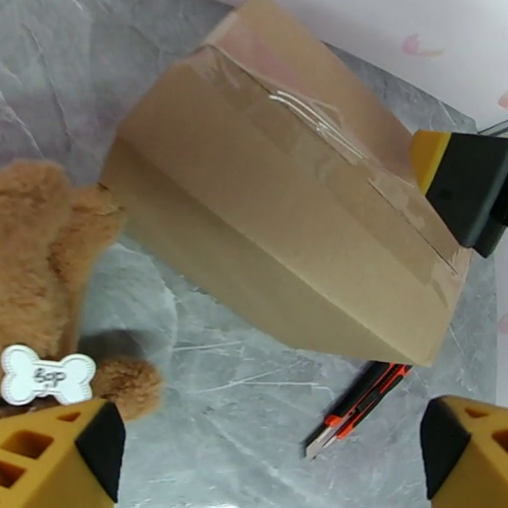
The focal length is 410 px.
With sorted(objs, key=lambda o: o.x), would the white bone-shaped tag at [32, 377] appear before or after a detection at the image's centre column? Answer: before
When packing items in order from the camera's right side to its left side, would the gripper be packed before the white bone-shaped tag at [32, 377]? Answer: yes
